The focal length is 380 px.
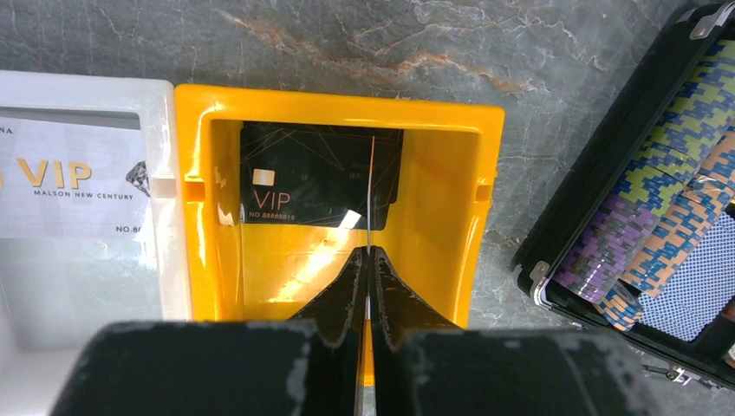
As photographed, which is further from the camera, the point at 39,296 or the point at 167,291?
the point at 39,296

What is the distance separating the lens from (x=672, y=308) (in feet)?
0.95

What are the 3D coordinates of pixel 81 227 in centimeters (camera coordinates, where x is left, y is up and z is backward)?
(13.5, -0.8, -17.2)

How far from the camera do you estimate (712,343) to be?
32.6 centimetres

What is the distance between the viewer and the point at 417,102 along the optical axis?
0.14 metres

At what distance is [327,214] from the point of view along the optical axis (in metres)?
0.22

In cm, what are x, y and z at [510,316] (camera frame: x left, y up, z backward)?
(-10.6, -8.3, -29.0)

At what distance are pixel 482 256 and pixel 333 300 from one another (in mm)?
195

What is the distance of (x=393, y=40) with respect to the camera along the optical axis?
0.667 feet

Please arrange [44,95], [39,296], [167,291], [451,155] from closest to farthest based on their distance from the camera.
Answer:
[44,95] → [167,291] → [451,155] → [39,296]

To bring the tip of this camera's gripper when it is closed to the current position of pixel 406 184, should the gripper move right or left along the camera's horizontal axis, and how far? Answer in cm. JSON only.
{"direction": "right", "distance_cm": 2.2}

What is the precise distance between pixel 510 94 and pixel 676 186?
0.11 metres

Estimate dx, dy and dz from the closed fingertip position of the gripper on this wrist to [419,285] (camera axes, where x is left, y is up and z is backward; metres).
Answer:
(-0.028, -0.024, -0.061)

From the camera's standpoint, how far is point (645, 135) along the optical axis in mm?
219

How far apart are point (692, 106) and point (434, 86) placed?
5.96 inches

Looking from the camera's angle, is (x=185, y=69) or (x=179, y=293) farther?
(x=185, y=69)

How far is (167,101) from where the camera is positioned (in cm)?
11.8

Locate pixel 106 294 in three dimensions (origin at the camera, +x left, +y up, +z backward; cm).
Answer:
(15.1, -4.8, -21.0)

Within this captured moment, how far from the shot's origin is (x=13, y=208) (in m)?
0.16

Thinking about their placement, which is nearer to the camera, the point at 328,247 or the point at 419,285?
the point at 419,285

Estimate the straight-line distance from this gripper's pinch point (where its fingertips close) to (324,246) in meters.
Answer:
0.09

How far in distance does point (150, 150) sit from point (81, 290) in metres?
0.14

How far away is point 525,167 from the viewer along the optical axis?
25.0 centimetres

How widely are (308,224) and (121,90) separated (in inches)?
4.75

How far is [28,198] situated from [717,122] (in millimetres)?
356

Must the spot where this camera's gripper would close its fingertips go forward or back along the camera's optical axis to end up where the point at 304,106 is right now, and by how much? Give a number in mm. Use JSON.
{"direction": "back", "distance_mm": 21}

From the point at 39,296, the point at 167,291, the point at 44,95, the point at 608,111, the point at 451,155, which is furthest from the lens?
the point at 608,111
